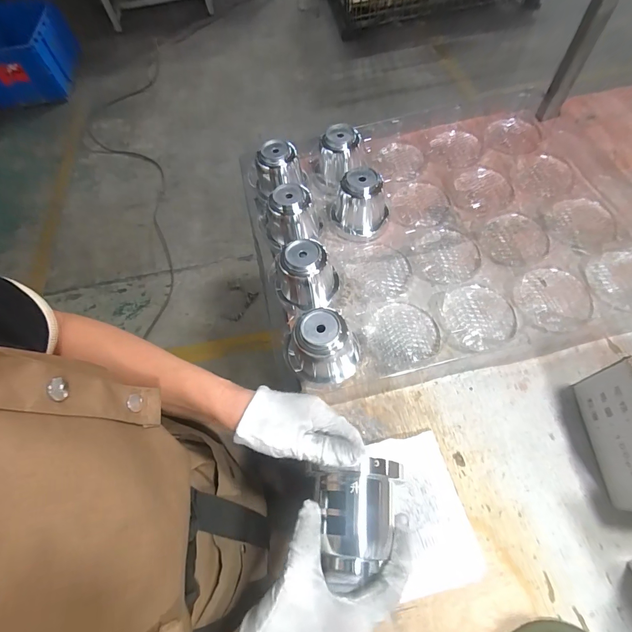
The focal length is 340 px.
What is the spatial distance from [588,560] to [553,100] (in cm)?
71.3

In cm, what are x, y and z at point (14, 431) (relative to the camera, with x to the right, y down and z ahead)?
(-15.9, 6.1, 18.1)

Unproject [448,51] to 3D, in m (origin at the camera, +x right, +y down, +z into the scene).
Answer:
(0.824, -1.639, 2.154)

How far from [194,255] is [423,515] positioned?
1.438m

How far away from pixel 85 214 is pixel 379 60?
6.161 feet

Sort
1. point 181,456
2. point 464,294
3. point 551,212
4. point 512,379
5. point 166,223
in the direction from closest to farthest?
point 181,456 < point 512,379 < point 464,294 < point 551,212 < point 166,223

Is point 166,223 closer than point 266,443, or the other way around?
point 266,443

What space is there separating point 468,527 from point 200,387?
310mm

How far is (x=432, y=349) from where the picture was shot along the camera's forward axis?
17.73 inches

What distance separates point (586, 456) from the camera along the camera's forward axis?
0.383 meters

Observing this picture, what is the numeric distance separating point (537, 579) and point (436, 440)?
0.151 meters

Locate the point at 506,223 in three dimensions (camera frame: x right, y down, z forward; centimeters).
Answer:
(29.6, -14.3, 53.7)

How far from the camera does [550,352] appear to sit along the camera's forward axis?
0.440 meters

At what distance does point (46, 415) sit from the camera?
7.86 inches

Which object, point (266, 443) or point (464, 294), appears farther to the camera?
point (464, 294)

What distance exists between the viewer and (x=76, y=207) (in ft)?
5.956

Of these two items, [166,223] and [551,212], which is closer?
[551,212]

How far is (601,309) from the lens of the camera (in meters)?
0.461

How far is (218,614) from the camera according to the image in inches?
12.65

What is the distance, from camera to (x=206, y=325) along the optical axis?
1.347 meters

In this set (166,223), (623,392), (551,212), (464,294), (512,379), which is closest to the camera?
(623,392)

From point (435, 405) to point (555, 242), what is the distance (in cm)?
31.9

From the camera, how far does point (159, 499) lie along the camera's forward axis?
0.234m
